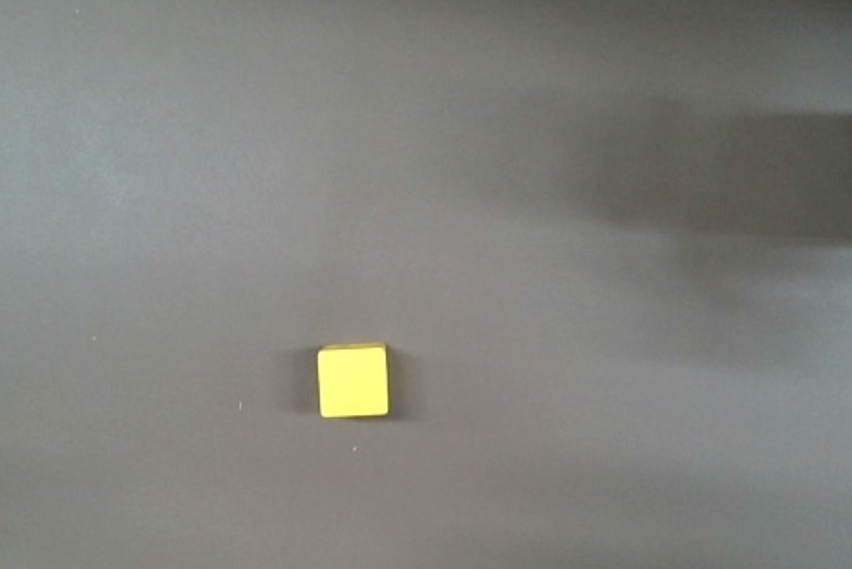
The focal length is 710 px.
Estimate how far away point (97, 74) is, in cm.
54.5
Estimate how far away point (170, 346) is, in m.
0.569
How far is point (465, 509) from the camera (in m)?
0.573
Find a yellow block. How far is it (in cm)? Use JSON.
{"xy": [351, 370], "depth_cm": 51.5}
